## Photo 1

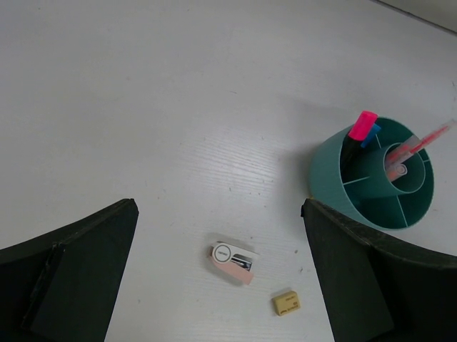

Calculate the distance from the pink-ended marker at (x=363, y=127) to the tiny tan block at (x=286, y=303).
24.9cm
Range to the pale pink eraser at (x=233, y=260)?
35.3cm
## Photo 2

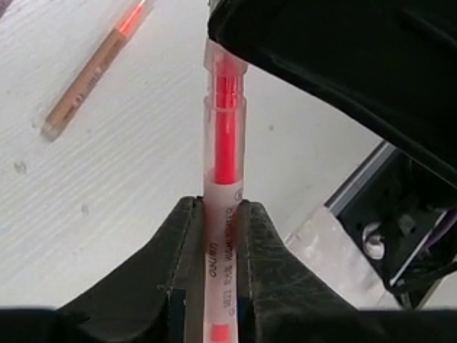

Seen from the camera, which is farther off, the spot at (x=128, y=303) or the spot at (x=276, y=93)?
The spot at (x=276, y=93)
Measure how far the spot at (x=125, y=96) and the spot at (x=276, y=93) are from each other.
11.8cm
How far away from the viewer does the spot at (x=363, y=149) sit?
46.4cm
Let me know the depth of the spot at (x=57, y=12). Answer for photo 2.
36.0cm
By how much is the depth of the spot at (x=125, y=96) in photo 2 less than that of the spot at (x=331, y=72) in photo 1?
9.9cm
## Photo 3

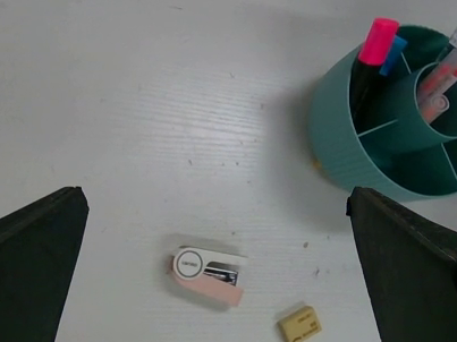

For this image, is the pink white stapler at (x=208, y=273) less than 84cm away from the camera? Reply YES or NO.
YES
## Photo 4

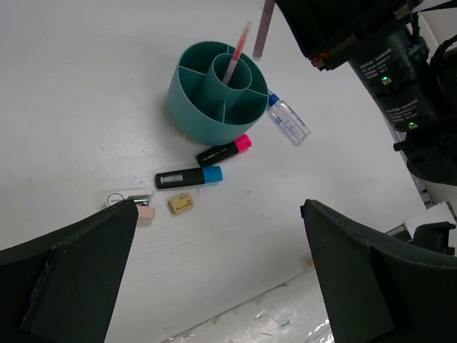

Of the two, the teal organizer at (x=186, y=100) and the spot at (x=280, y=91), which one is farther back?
The spot at (x=280, y=91)
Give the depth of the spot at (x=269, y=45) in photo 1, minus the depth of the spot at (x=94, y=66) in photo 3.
7.0cm
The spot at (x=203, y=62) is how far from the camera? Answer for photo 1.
41.7cm
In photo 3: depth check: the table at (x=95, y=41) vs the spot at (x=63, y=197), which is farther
The table at (x=95, y=41)
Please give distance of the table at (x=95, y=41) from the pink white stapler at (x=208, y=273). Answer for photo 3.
22.3cm
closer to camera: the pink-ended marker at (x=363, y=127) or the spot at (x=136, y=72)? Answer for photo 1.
The pink-ended marker at (x=363, y=127)
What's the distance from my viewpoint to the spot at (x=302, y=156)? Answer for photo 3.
42.8cm
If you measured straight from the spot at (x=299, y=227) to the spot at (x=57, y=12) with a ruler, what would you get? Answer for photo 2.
22.7cm
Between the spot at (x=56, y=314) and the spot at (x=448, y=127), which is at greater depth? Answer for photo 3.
The spot at (x=448, y=127)
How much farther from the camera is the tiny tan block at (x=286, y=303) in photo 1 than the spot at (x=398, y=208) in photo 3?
25.9cm
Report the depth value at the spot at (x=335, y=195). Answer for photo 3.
43.1cm
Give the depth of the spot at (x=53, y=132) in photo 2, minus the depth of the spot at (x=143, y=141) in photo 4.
-7.8cm
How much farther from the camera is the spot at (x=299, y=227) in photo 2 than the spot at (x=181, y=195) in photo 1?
5.6cm
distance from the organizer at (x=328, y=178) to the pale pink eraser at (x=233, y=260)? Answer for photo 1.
15.9cm
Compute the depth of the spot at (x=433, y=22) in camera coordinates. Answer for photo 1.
56.8cm
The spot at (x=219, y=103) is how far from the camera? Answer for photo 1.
41.1cm
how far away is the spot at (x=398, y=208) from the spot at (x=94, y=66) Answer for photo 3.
32.9cm
